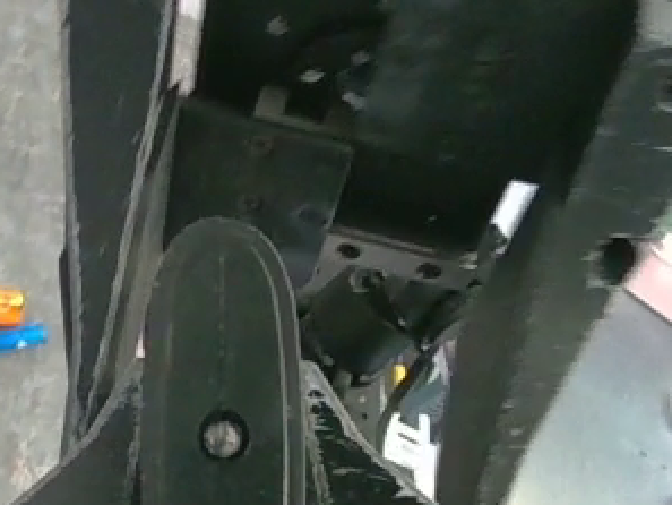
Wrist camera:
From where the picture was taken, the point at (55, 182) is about 57 cm away.
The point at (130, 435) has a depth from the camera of 11 cm.
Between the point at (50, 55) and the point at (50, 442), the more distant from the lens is the point at (50, 55).
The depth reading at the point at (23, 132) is 57 cm.
